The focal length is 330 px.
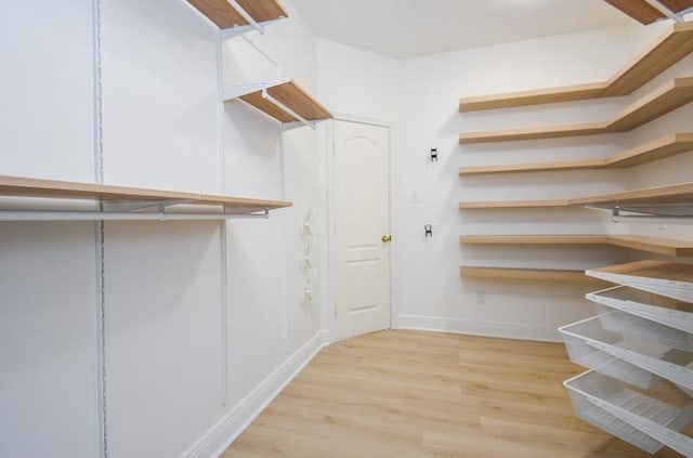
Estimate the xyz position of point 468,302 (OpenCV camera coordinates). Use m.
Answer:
(1.26, 0.76, 3.39)

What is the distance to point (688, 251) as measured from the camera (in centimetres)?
180

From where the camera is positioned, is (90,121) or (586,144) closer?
(90,121)

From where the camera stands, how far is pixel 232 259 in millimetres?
1849

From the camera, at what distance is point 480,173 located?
10.6 feet

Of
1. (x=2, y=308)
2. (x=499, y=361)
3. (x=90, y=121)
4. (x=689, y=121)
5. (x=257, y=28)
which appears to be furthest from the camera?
(x=499, y=361)

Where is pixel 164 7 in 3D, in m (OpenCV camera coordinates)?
(-0.76, -0.93, 1.37)

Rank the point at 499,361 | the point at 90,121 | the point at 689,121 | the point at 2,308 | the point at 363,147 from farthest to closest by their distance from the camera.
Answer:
the point at 363,147, the point at 499,361, the point at 689,121, the point at 90,121, the point at 2,308

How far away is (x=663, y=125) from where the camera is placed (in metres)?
2.44

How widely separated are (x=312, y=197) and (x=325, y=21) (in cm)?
154

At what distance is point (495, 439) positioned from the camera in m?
1.77

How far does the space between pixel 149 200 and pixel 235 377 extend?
3.96ft

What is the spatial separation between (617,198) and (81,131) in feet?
7.10

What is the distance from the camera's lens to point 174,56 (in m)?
1.43

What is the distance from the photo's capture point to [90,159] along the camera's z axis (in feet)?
3.57

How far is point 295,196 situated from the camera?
267 centimetres

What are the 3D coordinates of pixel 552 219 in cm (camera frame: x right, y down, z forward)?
(197, -9, 312)

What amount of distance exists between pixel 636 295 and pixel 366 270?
2.11 metres

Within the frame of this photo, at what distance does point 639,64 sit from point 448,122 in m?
1.48

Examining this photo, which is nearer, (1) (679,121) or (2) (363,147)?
(1) (679,121)

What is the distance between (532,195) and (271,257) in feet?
8.32

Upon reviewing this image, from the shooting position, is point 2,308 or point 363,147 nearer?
point 2,308

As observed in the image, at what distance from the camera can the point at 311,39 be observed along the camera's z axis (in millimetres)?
2990
